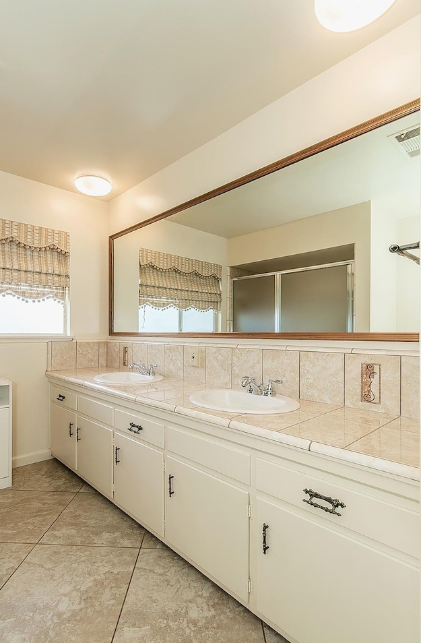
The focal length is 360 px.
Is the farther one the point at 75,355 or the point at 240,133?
the point at 75,355

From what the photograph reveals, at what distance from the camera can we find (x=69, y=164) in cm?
273

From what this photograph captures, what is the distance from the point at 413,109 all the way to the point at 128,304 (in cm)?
243

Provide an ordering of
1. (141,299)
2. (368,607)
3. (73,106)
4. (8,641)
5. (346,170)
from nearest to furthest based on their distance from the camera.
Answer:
(368,607)
(8,641)
(346,170)
(73,106)
(141,299)

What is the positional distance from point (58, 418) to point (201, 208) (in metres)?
2.01

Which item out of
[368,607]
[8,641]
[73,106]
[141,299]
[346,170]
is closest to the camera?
[368,607]

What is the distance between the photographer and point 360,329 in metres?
1.65

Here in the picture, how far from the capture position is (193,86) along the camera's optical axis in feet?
6.15

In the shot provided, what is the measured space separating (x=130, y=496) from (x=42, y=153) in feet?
7.86

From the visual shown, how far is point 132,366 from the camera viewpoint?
3.00 metres

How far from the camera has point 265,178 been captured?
2029mm

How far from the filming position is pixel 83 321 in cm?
333

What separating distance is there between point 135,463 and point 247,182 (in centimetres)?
175

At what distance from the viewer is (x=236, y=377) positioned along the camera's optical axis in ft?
7.17

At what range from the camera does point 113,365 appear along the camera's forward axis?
11.0 ft

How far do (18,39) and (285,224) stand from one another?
1.51 m

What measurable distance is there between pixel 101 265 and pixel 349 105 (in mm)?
2533

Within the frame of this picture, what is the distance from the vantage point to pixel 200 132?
2286 mm

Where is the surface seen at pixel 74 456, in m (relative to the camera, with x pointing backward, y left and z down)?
(-2.66, 1.02, 1.01)

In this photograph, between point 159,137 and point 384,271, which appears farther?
point 159,137

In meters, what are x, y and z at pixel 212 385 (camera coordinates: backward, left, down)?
(-2.31, -0.01, 0.41)

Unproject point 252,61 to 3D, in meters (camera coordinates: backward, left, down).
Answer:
(-1.70, -0.20, -1.24)

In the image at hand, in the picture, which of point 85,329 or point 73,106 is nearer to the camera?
point 73,106
